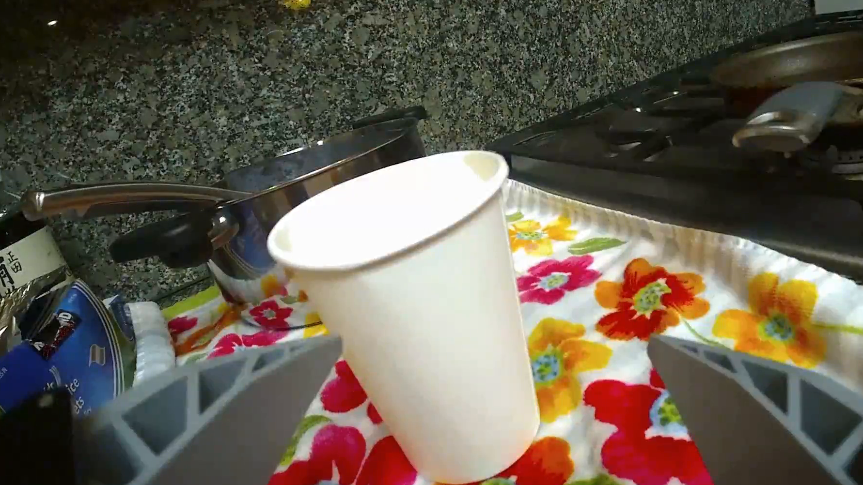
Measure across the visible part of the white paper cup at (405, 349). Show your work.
True span: about 12.0 cm
Edges: (382, 169), (421, 474)
Span in the image = sqrt((421 - 382)^2 + (474 - 169)^2) = 307 px
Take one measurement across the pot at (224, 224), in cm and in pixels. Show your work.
True span: about 9.2 cm
Edges: (227, 173), (256, 302)
Span in the image = sqrt((256 - 227)^2 + (302 - 173)^2) = 132 px
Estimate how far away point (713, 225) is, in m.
0.28
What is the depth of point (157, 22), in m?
0.45
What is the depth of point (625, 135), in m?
0.47
